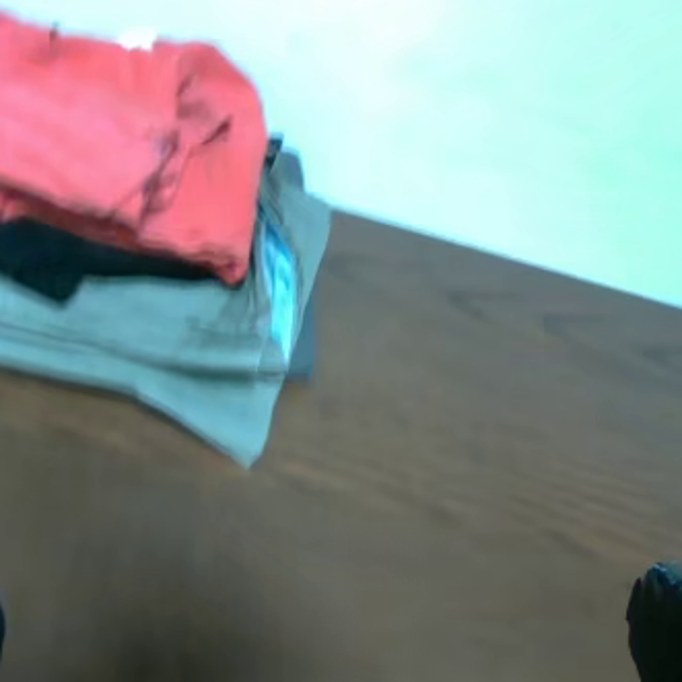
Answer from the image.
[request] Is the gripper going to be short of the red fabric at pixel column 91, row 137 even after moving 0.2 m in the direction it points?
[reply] yes
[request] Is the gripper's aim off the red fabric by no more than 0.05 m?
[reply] no
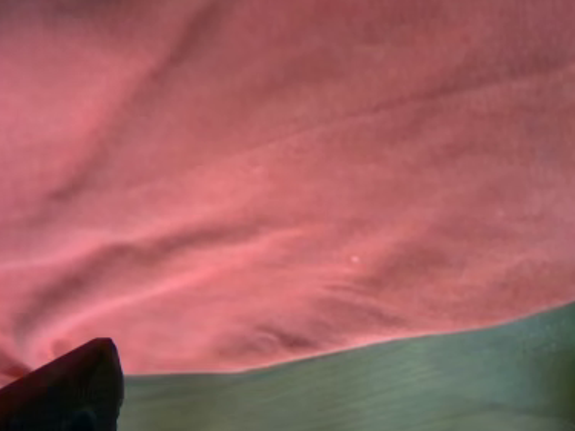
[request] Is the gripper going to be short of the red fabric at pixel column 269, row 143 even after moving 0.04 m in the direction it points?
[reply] yes
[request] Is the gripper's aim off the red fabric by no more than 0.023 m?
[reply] no
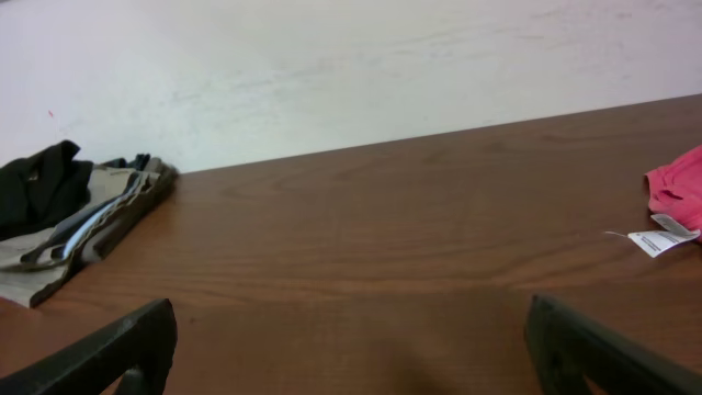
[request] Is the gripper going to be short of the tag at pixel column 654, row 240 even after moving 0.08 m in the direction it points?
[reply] yes
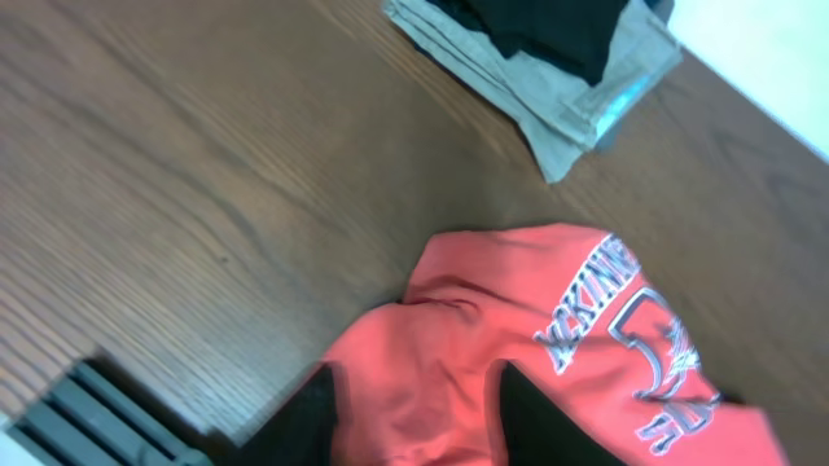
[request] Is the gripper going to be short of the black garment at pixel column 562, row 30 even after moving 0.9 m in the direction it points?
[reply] no
